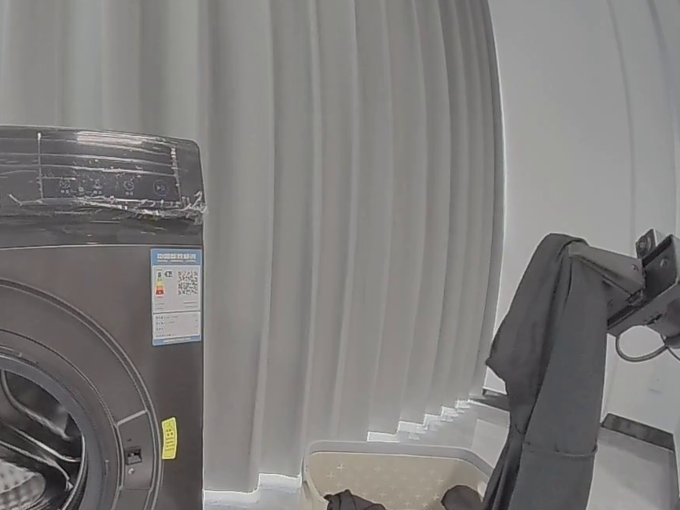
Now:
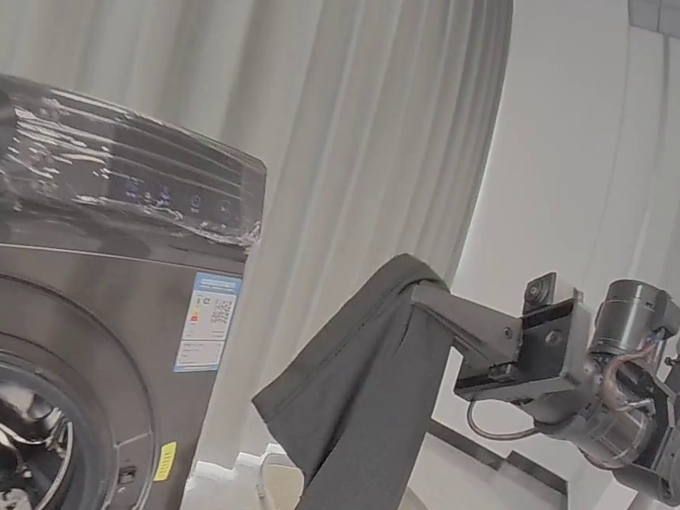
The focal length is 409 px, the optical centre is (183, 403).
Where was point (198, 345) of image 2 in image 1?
[171, 317]
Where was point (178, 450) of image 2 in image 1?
[181, 428]
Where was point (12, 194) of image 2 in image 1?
out of view
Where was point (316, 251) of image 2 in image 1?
[339, 241]
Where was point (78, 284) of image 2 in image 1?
[44, 275]
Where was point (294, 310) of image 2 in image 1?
[331, 303]
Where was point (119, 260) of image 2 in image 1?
[72, 248]
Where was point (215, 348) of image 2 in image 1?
[191, 318]
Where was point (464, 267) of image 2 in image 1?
[512, 230]
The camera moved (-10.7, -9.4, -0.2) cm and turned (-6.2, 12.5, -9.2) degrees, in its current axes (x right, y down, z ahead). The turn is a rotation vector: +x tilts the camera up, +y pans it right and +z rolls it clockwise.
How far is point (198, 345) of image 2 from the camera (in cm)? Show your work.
In image 1: (171, 317)
Lens distortion: small
Without the rotation = (171, 317) rotated by (6.2, -12.5, 9.2) degrees = (97, 258)
Parallax in x = 97 − 198 = -101 px
Pixels from centre = 97 − 183 = -86 px
Depth = (focal length × move right − pixels from centre × move ahead) ÷ parallax = (409 × (-10.7) − (-86) × (-0.2)) ÷ (-101) = (-4376.3 − 17.2) ÷ (-101) = -4393.5 ÷ (-101) = 43.5 cm
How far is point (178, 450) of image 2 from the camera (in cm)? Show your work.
In image 1: (181, 428)
Lens distortion: small
Without the rotation = (181, 428) rotated by (6.2, -12.5, 9.2) degrees = (90, 376)
Parallax in x = 90 − 178 = -88 px
Pixels from centre = 90 − 183 = -93 px
Depth = (focal length × move right − pixels from centre × move ahead) ÷ parallax = (409 × (-10.7) − (-93) × (-0.2)) ÷ (-88) = (-4376.3 − 18.6) ÷ (-88) = -4394.9 ÷ (-88) = 49.9 cm
